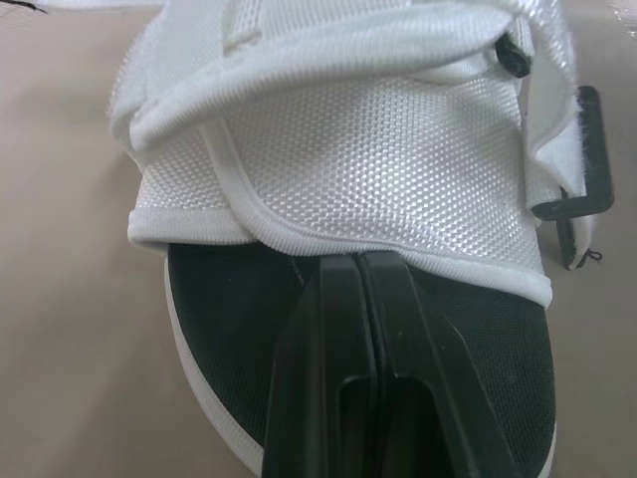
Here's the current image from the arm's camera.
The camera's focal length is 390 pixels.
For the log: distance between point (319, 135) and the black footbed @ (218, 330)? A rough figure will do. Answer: about 5 cm
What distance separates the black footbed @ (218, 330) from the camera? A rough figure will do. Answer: about 9 cm
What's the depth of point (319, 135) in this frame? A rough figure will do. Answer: about 9 cm
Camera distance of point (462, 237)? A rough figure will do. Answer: about 10 cm
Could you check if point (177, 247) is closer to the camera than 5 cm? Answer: nope
